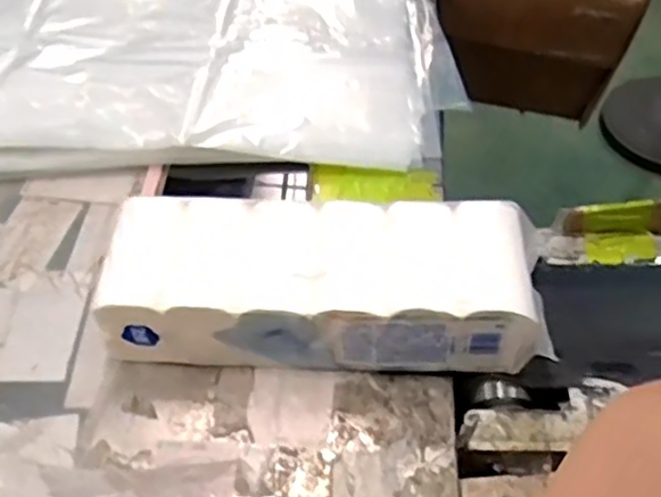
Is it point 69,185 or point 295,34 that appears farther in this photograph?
point 295,34

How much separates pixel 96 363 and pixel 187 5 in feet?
1.743

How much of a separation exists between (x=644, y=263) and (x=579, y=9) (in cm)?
55.5

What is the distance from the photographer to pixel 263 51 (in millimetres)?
917

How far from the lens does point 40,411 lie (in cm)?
64.5

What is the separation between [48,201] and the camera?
0.805 m

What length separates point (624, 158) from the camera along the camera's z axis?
6.290 ft

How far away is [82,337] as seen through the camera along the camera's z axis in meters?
0.691

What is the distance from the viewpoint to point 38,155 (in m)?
0.821

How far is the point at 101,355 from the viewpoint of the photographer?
0.678 m

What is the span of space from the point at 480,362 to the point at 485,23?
0.721 m

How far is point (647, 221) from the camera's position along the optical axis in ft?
2.427

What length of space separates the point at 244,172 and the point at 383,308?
0.294m

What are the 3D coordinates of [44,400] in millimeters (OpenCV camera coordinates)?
(-257, 137, 652)

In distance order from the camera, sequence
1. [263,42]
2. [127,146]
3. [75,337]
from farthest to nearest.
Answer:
1. [263,42]
2. [127,146]
3. [75,337]

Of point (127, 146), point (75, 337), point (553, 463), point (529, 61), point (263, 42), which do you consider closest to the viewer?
point (553, 463)

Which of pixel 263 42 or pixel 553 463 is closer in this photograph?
pixel 553 463

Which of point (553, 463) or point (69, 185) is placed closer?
point (553, 463)

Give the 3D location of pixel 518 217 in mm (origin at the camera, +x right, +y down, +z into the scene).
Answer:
(171, -28, 660)

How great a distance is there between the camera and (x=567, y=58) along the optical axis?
1185 millimetres

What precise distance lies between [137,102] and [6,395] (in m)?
0.378

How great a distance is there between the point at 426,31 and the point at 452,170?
933 millimetres

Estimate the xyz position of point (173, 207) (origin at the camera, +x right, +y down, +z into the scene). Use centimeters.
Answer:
(-14.7, -3.8, 67.9)
